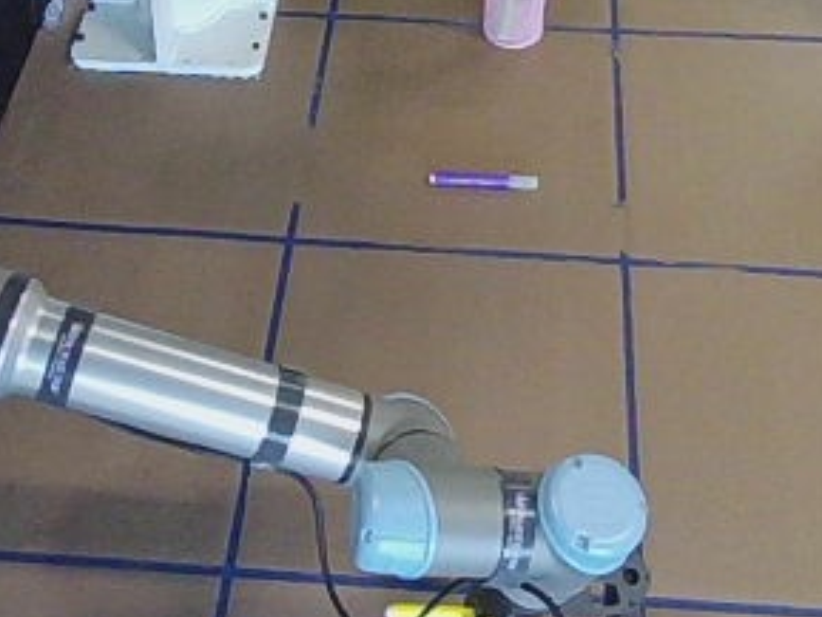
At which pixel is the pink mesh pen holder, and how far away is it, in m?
(513, 1), 1.408 m
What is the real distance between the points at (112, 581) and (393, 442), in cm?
40.8
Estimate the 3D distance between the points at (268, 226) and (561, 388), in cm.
40.5
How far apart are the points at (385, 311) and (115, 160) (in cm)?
41.9
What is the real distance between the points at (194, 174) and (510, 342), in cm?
45.5
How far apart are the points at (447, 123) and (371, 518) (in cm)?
77.3
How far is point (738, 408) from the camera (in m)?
1.130
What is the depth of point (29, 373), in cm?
74.5
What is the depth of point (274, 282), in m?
1.223
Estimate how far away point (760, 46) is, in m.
1.454
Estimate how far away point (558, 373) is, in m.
1.152
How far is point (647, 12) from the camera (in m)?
1.495
